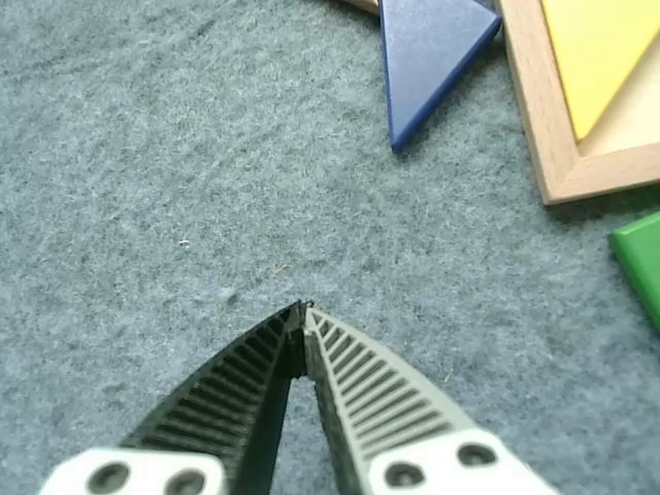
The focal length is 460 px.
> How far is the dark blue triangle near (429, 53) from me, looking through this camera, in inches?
5.6 inches
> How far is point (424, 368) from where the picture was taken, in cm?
13.4 centimeters
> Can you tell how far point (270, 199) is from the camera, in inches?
6.0 inches
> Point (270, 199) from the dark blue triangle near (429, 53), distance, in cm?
6.6 centimeters
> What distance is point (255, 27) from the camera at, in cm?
15.9 centimeters
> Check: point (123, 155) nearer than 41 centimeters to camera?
Yes
